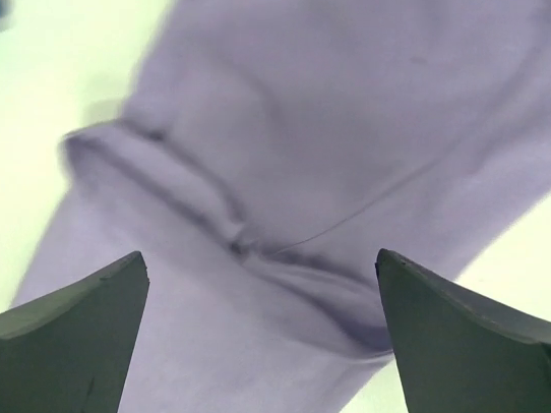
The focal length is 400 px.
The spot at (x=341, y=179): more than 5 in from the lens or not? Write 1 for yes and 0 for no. 1
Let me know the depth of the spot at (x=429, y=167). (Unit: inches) 9.9 in
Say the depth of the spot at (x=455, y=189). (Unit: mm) 249 mm
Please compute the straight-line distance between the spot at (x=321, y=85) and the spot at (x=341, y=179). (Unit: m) 0.062 m
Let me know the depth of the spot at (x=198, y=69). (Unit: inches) 10.4 in
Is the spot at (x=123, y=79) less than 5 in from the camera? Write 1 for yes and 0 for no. 0
